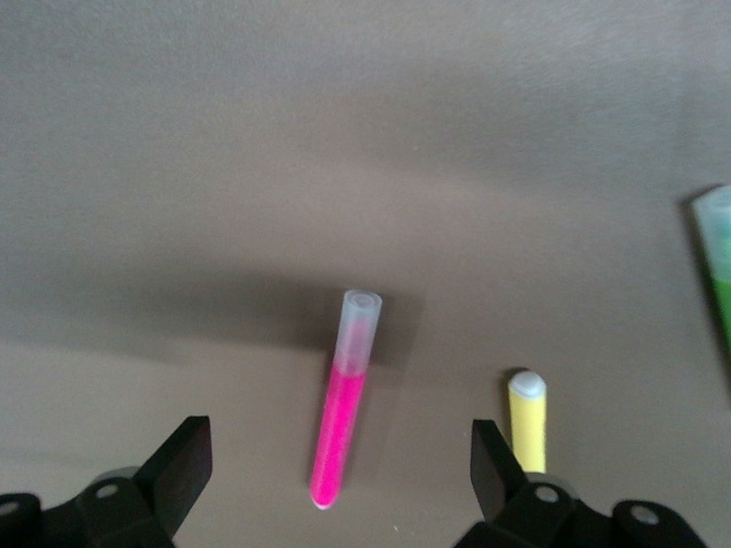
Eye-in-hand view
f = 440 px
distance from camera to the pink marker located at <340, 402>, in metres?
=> 0.206 metres
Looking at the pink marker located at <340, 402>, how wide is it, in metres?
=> 0.016 metres
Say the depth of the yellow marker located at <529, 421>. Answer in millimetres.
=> 209 millimetres
